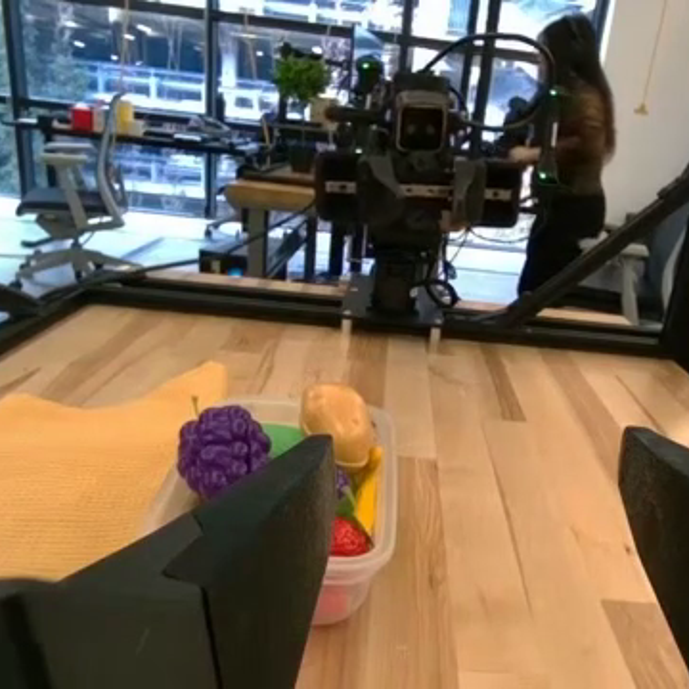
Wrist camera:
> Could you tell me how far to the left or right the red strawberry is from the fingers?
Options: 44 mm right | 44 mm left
44 mm left
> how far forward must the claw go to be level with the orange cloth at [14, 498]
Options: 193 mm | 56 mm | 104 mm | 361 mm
193 mm
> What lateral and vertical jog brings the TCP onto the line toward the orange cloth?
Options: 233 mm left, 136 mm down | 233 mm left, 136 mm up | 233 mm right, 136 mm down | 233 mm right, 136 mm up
233 mm left, 136 mm down
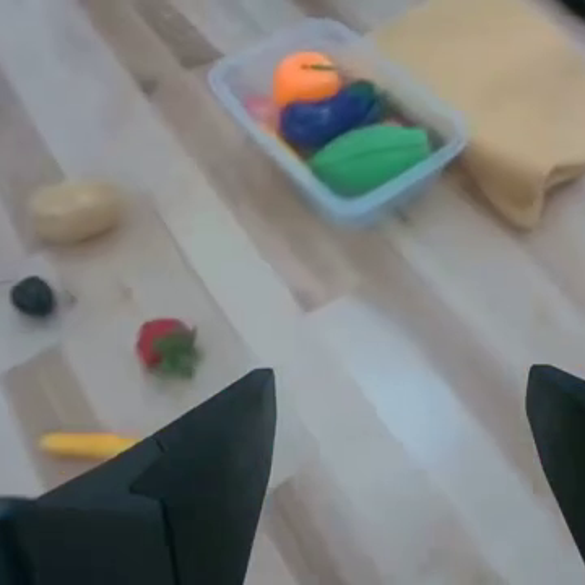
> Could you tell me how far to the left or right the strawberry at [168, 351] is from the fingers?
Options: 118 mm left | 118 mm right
118 mm left
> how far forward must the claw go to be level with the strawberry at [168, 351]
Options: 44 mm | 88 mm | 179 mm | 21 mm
179 mm
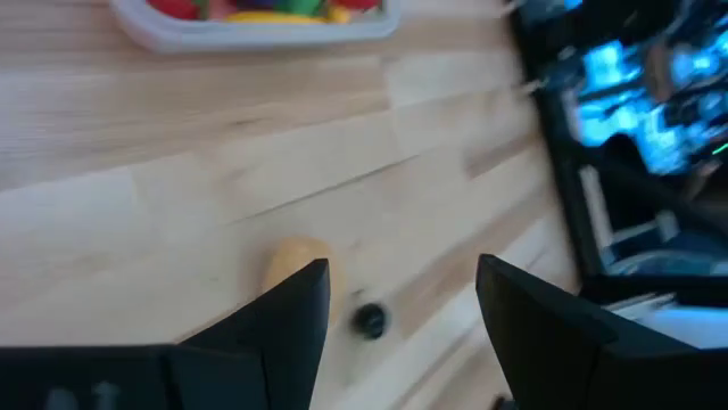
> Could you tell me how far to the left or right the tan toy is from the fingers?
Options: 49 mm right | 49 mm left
49 mm left
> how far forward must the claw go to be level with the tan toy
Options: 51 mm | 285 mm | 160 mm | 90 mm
90 mm
